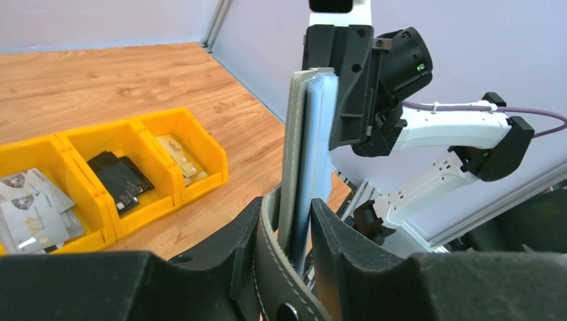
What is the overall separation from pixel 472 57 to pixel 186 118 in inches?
27.27

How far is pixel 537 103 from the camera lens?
0.676 meters

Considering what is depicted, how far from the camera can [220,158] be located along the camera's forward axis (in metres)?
0.590

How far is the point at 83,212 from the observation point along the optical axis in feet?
1.402

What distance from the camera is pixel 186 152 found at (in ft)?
2.051

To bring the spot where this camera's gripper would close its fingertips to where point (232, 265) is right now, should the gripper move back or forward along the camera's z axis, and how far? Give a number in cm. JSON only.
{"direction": "back", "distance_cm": 7.8}

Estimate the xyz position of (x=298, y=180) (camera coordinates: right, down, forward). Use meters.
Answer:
(0.004, 0.008, 0.127)

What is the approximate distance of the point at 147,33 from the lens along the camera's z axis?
800 mm

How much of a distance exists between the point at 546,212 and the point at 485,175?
239.5 cm

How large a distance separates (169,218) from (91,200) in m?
0.144

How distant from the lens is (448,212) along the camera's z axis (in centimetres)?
87.6

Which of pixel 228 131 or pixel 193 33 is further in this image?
pixel 193 33

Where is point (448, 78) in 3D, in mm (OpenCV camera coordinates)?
(414, -220, 742)

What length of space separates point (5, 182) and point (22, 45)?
1.134ft

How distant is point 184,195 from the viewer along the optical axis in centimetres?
52.0

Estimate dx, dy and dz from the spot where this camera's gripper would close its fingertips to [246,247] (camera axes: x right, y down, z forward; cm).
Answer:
(-1.2, 0.8, -5.9)

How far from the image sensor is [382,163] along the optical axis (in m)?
0.924

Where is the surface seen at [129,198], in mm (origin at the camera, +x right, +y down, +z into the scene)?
(-268, 60, 483)

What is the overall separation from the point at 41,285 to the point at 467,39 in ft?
2.835

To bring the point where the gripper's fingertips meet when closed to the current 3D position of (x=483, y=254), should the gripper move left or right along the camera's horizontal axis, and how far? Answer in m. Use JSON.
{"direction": "right", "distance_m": 0.024}

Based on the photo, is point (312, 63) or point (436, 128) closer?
point (312, 63)

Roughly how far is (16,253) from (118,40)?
22.88 inches

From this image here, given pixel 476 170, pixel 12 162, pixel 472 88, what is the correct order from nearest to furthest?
1. pixel 12 162
2. pixel 476 170
3. pixel 472 88

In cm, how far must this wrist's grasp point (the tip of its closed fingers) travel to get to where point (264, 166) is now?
60.3

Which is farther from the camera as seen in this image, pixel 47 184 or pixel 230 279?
pixel 47 184

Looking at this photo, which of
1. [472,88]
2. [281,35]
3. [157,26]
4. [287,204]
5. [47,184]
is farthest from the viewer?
[281,35]

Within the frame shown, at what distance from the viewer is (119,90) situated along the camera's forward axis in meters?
0.651
